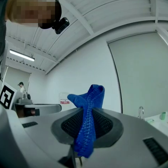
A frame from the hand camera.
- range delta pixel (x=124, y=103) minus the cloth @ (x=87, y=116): 66.5 centimetres
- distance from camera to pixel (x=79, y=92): 124.1 centimetres
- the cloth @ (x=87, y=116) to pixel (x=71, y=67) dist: 167.0 centimetres
